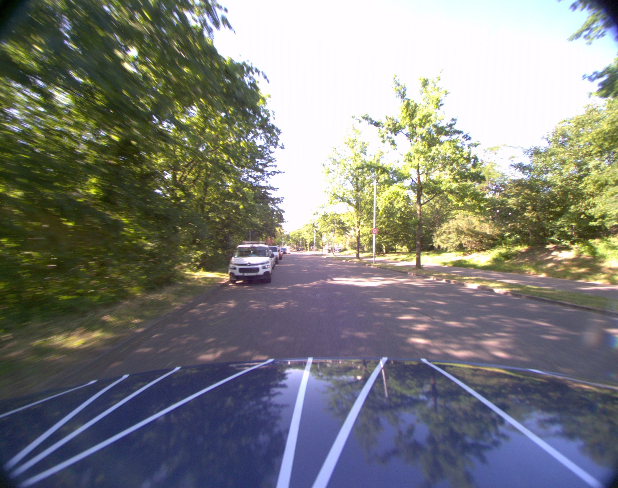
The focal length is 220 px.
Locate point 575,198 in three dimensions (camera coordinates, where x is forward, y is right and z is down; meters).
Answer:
(11.77, 14.31, -2.41)

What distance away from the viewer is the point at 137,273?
6862mm

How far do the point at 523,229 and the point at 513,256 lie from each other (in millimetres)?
2316

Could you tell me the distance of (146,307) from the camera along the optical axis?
5581 millimetres

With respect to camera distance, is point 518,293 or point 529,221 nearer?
point 518,293

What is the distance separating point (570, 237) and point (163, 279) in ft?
70.3

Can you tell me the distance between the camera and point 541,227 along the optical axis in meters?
13.8

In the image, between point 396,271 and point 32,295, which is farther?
point 396,271

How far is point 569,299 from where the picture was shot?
24.8 ft

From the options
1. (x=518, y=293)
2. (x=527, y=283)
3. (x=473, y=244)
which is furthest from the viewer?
(x=473, y=244)

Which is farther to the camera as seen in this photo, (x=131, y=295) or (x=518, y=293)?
(x=518, y=293)

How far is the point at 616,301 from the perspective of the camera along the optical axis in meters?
7.43

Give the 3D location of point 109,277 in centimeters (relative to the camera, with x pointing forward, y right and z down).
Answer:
(577, -521, 87)

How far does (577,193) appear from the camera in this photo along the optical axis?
12.5 metres

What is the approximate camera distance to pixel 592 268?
11.0m

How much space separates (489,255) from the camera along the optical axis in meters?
17.8

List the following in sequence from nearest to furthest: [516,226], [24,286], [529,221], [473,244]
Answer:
[24,286] → [529,221] → [516,226] → [473,244]

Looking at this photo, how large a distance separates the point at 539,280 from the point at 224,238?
1876cm

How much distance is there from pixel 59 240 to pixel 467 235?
24.2 m

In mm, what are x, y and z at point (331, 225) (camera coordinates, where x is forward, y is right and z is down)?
(41918, 4350, -3381)

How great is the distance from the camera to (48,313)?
4.14m

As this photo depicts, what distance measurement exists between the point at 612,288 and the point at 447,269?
8799mm

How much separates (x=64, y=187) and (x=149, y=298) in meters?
4.08
